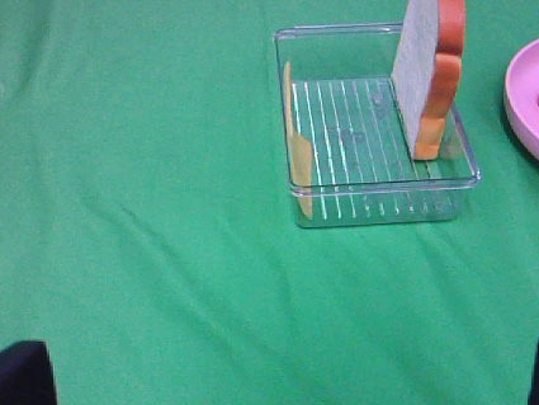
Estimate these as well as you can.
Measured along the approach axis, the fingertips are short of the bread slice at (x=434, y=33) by 0.346 m.
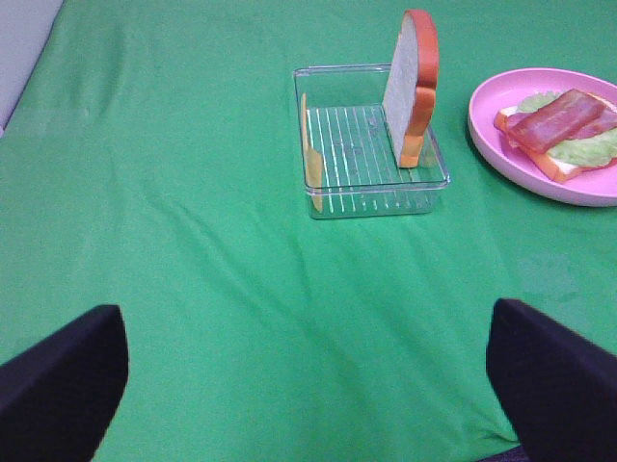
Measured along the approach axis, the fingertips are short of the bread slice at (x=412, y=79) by 0.357 m.
